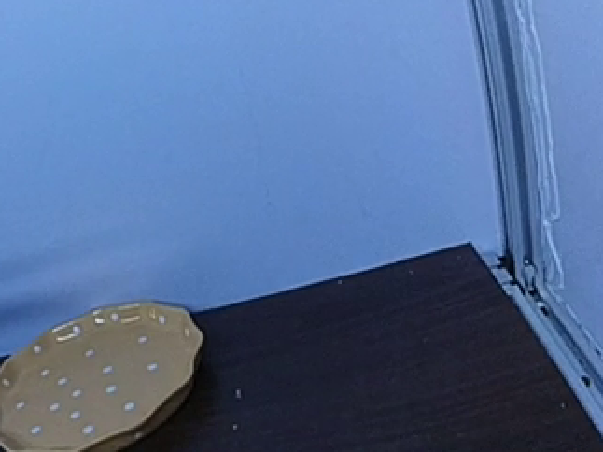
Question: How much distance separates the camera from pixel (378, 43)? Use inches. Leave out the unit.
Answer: 19.2

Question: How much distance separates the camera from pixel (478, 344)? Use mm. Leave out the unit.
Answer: 434

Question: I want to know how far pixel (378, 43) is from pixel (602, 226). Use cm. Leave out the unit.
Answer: 22.1

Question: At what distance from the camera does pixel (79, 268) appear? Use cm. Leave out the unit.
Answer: 54.3

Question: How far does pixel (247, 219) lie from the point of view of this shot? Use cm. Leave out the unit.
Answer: 53.8

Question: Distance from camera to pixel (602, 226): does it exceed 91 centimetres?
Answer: no

